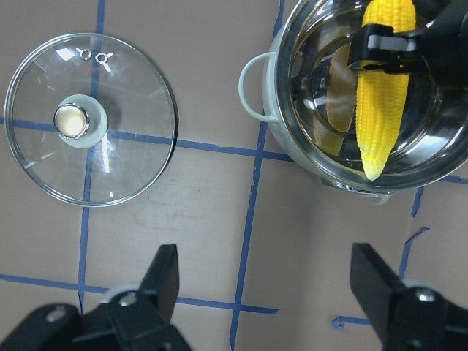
Teleop check: in the wrist view, should I jog up or down to line up with the lid at pixel (91,111), and how far?
Up: 2.3 inches

What does the arm have to do, in the gripper's frame, to bring its fingertips to the corn at pixel (381,99)?
Right: 4.7 inches, up: 2.9 inches and forward: 7.5 inches

Where does the lid at pixel (91,111) sit laterally compared with the fingertips?
Left: 8.1 inches

How far ahead of the fingertips, in the direction they point, is the lid at pixel (91,111)?
Approximately 11.3 inches

